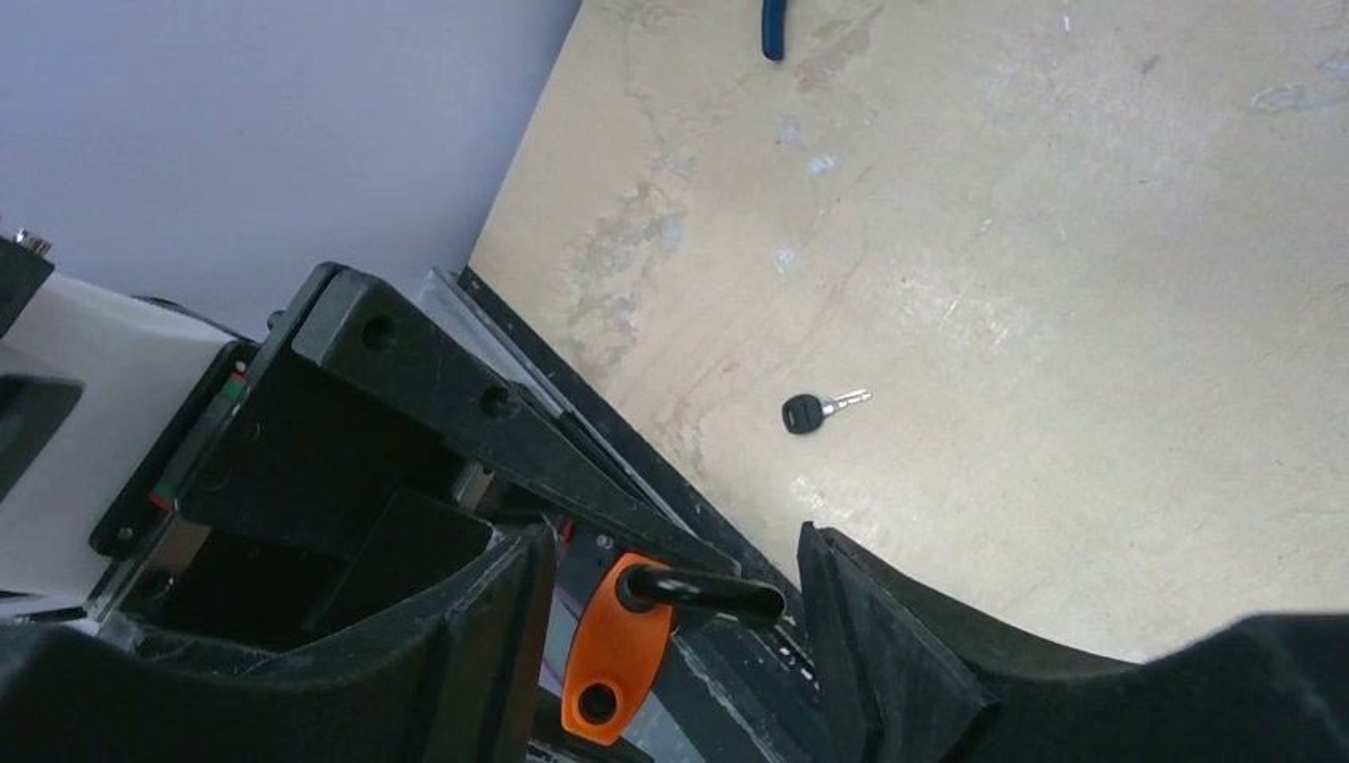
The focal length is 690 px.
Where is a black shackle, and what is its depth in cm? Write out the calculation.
Position in the image: (708, 596)
Opposite edges: (616, 584), (785, 605)
Size in the image = √((785 − 616)² + (605 − 584)²) = 170 px
Actual size ≈ 3.9 cm
Distance = focal length × actual size / size in the image = 690 × 3.9 / 170 = 15.8 cm
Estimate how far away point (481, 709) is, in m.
0.089
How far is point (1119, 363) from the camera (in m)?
0.365
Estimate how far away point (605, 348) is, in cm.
59.6
